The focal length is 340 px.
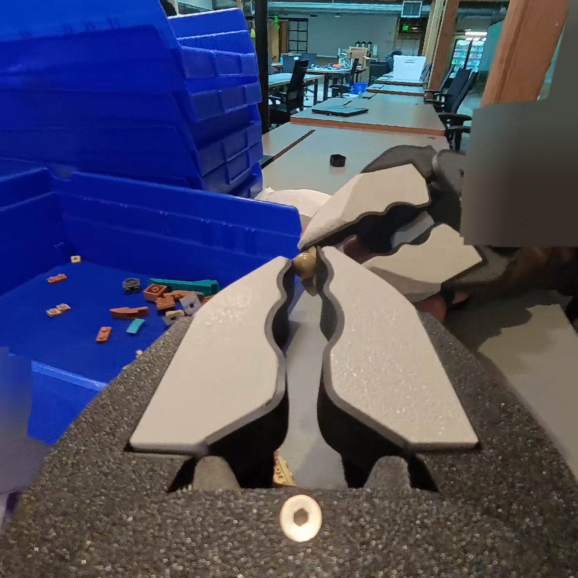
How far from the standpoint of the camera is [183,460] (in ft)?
0.206

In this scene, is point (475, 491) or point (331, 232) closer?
point (475, 491)

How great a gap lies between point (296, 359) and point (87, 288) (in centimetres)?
23.3

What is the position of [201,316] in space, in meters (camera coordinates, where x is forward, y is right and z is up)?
(0.095, -0.024, -0.007)

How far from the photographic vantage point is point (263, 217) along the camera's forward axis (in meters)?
0.310

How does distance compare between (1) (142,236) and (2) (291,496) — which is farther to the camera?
(1) (142,236)

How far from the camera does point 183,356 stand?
83 mm

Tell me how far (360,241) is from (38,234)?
347mm

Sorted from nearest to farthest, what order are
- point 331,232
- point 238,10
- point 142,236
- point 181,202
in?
point 331,232
point 181,202
point 142,236
point 238,10

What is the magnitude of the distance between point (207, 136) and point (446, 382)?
0.372 m

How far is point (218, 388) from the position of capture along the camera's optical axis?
75 millimetres

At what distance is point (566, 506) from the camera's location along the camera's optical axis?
0.053m

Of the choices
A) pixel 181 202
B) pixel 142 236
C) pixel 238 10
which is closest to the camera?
pixel 181 202

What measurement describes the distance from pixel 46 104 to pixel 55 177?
0.228 ft

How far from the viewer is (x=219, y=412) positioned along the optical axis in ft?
0.230

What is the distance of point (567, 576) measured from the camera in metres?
0.046

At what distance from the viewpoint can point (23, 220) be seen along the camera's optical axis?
354 millimetres

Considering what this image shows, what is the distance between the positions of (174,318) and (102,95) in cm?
22.2

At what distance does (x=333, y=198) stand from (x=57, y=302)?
0.310 meters

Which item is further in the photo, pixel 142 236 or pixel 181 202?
pixel 142 236

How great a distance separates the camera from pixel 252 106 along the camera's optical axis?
477mm

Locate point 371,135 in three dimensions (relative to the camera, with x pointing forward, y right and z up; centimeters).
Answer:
(148.0, 35.9, 67.0)

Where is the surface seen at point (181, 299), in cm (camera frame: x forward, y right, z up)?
(33.1, -10.1, -1.0)
